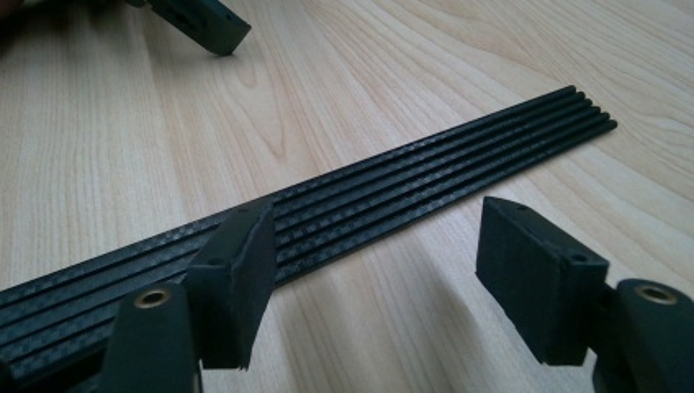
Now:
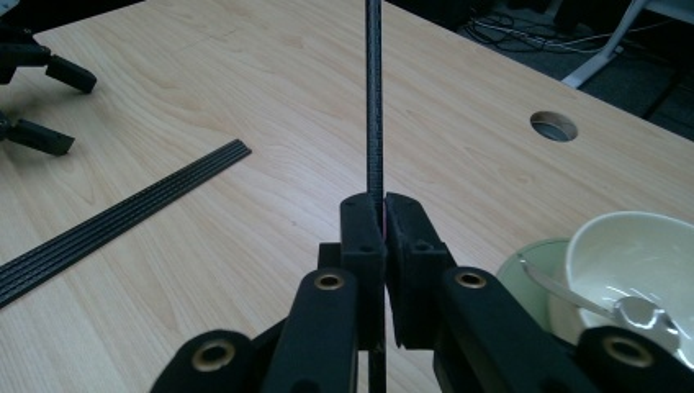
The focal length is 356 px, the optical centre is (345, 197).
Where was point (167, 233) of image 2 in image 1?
[434, 272]
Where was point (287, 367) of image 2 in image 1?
on the gripper
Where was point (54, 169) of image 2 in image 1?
[226, 77]
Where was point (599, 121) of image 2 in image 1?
out of view
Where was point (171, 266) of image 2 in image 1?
[448, 373]
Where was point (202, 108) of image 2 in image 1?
[480, 18]
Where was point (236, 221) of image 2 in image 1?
hidden
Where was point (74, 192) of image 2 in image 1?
[252, 126]
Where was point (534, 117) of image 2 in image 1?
out of view
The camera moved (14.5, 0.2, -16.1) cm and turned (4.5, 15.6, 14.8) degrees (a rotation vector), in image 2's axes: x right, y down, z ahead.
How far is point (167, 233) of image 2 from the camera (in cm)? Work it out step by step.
In image 1: (434, 272)
Lens distortion: small
Without the rotation = (434, 272) rotated by (-4.5, -15.6, -14.8) degrees = (356, 286)
Disparity in x = 356 - 167 = 189 px
Pixels from centre = 356 - 345 = 11 px
Depth = (focal length * move right - pixels from centre * move ahead) / disparity = (356 * 14.5 - 11 * (-16.1)) / 189 = (5162 - (-177.1)) / 189 = 5339.1 / 189 = 28.2 cm
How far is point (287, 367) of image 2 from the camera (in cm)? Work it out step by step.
In image 1: it moves with the camera, so can't triangulate
Depth ≈ 5.1 cm
